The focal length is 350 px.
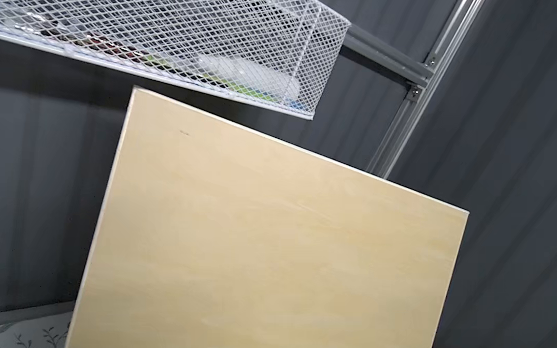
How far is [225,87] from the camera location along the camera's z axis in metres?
0.343

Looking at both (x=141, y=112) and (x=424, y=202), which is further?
(x=424, y=202)

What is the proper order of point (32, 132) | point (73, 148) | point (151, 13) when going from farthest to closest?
point (73, 148) > point (32, 132) > point (151, 13)

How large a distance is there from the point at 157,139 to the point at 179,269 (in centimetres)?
11.9

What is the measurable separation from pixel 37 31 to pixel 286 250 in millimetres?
281

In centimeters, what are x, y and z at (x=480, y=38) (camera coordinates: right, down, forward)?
(36.7, -23.2, 66.9)

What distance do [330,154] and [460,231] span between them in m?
0.269

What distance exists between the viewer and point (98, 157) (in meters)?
0.422

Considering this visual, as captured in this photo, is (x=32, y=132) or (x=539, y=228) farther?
(x=539, y=228)

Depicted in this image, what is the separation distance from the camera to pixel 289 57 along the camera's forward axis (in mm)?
364

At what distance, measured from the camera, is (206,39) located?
12.99 inches

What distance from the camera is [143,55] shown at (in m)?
0.292

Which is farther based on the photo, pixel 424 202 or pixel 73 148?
pixel 424 202

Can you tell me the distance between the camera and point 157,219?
1.057 ft

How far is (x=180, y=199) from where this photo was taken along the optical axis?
0.330 metres

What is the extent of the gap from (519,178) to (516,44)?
0.709ft

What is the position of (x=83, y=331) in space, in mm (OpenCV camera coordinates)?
(-178, 135, 302)

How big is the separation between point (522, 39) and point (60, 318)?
826mm

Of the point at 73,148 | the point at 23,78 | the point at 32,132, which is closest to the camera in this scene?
the point at 23,78

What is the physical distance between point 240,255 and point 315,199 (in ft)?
0.332

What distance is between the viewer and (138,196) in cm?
31.4

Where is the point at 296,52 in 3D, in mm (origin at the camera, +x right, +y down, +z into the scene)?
(17, -115, 363)

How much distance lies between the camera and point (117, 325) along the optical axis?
0.314m
